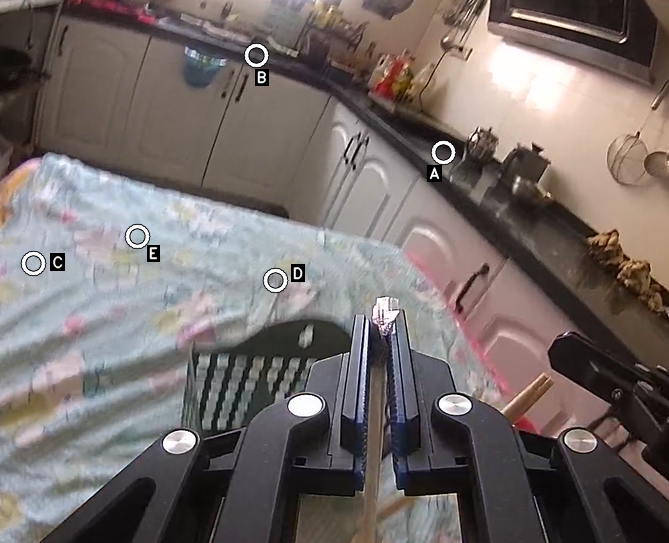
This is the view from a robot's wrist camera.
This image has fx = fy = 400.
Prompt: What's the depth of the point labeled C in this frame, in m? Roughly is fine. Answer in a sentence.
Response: The point labeled C sits about 0.39 meters away.

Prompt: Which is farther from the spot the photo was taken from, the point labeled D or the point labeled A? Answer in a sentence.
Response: The point labeled A is more distant.

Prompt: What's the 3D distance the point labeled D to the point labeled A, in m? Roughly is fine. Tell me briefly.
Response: roughly 0.87 meters

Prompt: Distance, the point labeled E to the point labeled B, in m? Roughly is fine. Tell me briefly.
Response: 1.28 meters or so.

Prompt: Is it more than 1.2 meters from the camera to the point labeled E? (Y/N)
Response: N.

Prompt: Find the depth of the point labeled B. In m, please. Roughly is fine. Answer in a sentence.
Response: The point labeled B sits about 1.49 meters away.

